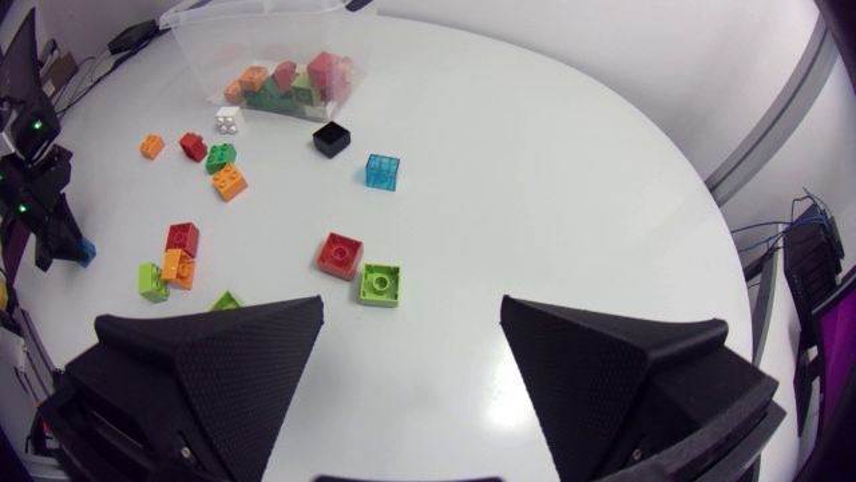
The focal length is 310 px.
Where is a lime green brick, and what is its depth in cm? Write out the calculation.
Pixel: (379, 285)
Edge pixels: (362, 283), (399, 287)
Size in pixels = √((399 − 362)² + (287 − 283)²) = 37 px
True size ≈ 3.3 cm
Distance = focal length × true size ÷ size in pixels = 310 × 3.3 ÷ 37 = 27.6 cm
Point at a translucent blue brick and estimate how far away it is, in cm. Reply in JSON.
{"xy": [381, 168], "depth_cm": 30.0}
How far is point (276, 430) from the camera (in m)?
0.07
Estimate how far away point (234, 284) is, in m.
0.25
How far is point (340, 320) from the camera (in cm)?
24.9
